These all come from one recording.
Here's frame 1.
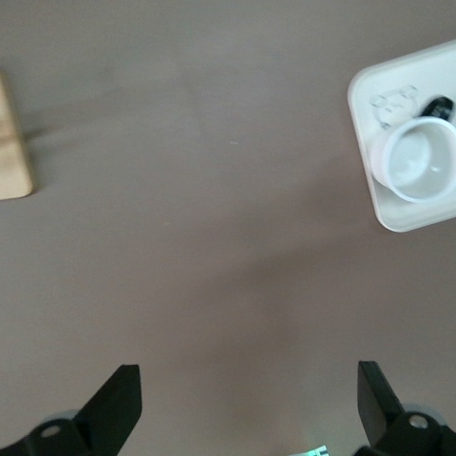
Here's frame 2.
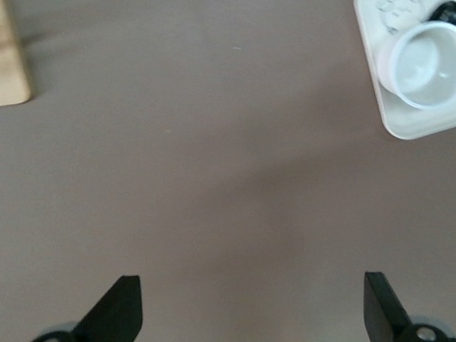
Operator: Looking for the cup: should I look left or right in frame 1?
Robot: right
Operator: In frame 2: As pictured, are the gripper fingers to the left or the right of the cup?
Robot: left
